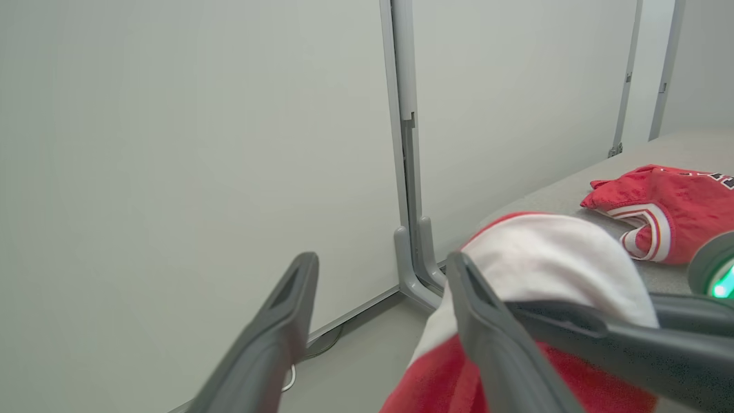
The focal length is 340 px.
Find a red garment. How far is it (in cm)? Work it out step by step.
Position in the image: (684, 205)
Endpoints: (686, 262), (697, 172)
Size in the image = sqrt((697 - 686)**2 + (262 - 172)**2) = 91 px
Real size ~ 10.2 cm
Distance = focal length * real size / size in the image = 340 * 10.2 / 91 = 38.1 cm
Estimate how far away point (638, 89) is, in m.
1.284
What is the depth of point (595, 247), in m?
0.094
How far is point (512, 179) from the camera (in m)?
1.056
